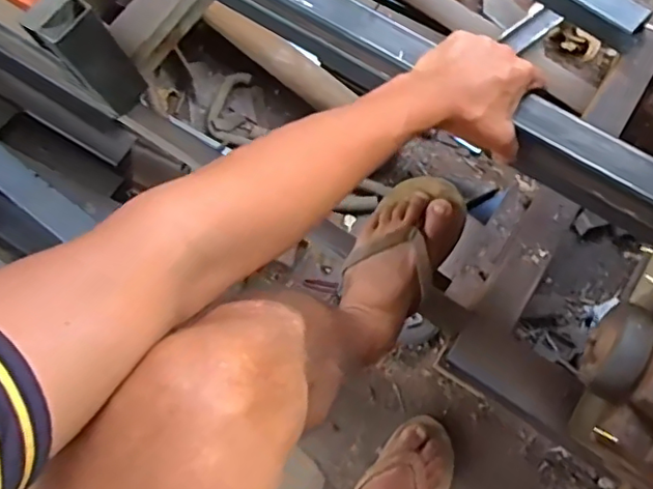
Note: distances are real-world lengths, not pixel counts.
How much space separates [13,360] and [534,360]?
59.2 centimetres

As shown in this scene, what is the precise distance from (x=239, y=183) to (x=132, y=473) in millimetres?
157

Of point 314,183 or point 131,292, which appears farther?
point 314,183

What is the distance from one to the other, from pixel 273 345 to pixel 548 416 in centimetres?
50.4

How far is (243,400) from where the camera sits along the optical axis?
292 mm

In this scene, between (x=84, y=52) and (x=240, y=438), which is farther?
(x=84, y=52)

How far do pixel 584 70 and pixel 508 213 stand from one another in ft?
1.31

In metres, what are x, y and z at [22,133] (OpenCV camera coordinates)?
(-0.524, -0.196, 1.056)

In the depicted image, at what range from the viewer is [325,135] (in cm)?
40.0

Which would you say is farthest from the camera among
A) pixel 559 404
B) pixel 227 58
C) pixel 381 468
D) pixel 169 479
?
pixel 227 58

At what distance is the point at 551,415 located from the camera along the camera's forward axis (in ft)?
2.34

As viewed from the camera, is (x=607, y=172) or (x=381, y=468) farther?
(x=381, y=468)

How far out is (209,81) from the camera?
110.4 cm

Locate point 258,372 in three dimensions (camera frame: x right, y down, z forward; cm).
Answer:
(-3.2, 6.1, 30.5)

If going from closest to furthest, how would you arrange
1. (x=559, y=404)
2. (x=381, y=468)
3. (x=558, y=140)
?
(x=558, y=140) < (x=559, y=404) < (x=381, y=468)

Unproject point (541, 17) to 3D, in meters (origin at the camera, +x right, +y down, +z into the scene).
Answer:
(0.378, -0.399, 0.998)

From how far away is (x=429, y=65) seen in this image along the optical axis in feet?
1.64

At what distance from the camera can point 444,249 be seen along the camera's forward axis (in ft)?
2.29

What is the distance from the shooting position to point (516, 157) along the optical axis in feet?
1.72

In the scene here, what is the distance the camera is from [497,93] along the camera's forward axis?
19.25 inches

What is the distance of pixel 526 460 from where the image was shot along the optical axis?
2.899 ft

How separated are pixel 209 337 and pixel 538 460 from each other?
73.7 cm

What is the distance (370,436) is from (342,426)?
0.04 m
